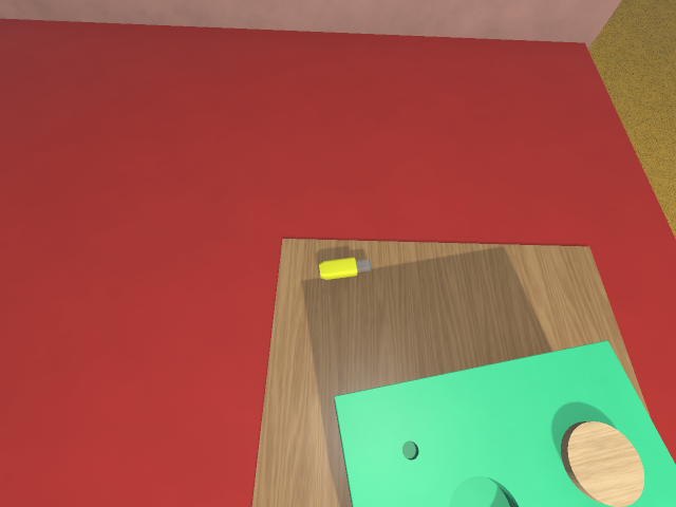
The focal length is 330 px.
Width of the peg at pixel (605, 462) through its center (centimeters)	4.6
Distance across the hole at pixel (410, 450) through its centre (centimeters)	1.1
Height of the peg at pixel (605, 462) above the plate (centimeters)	0.8
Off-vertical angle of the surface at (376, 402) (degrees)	90
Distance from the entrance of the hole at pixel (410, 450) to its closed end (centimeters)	0.8
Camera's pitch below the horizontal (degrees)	63
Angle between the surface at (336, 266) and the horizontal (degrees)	0
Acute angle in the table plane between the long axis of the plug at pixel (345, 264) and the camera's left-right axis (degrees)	9
